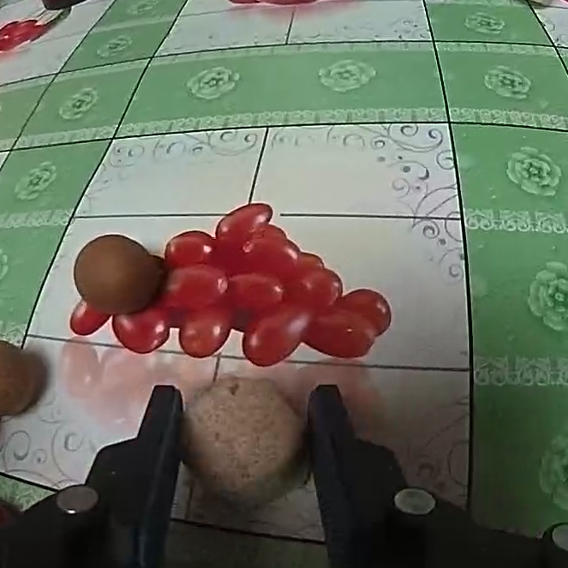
Need depth of the brown round fruit at <116, 275> from the camera. Answer in mm.
Answer: 146 mm
Edge to edge, how wide is the brown round fruit at <116, 275>, in mm?
Answer: 26 mm
